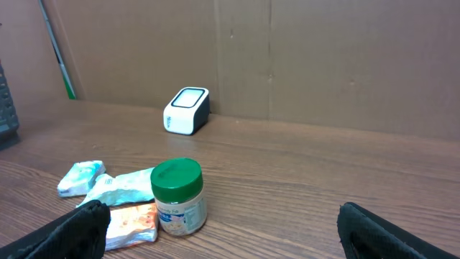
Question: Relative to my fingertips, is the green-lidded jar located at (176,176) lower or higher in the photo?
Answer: The green-lidded jar located at (176,176) is higher in the photo.

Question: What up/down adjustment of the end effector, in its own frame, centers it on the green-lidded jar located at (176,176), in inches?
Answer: Shift 4.2in down.

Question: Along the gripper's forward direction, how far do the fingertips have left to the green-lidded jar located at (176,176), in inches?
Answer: 6.7in more.

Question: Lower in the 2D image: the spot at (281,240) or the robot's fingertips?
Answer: In the 2D image, the spot at (281,240) appears lower than the robot's fingertips.

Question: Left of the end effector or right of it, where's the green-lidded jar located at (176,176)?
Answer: I'd say left.

